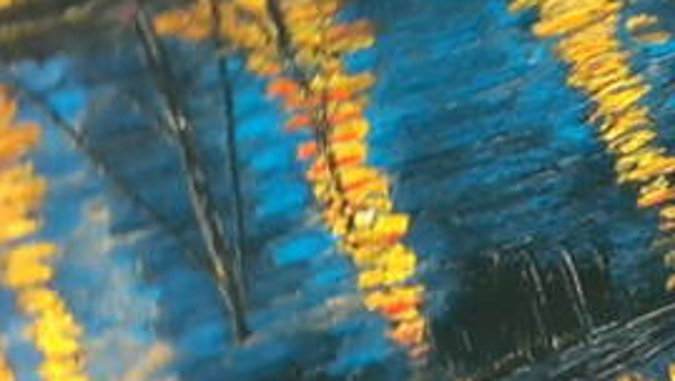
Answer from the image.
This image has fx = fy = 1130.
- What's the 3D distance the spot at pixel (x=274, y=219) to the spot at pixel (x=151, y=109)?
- ~6.7 cm
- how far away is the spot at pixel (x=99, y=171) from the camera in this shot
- ~47.7 cm
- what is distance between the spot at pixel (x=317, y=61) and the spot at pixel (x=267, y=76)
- ~2.1 cm
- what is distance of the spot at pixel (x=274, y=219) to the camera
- ~46.2 cm
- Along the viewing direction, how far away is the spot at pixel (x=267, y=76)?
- ~46.7 cm
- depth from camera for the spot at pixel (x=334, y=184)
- ~45.9 cm
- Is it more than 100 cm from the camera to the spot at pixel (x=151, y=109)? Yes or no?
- no
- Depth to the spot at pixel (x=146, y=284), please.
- ~47.0 cm
